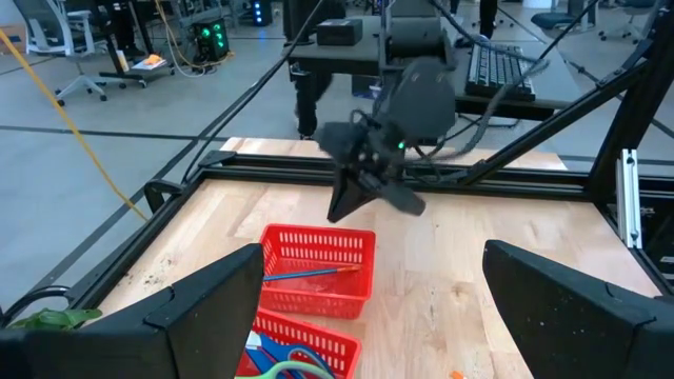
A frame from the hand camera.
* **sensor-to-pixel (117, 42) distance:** 3.68 m.
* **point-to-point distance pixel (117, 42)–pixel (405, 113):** 4.45 m.
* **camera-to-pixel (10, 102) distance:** 3.48 m.
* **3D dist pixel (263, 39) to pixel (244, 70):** 1.32 m.
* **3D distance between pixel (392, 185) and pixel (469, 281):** 0.19 m.
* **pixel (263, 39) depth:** 5.23 m.
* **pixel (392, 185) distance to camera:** 0.39 m.
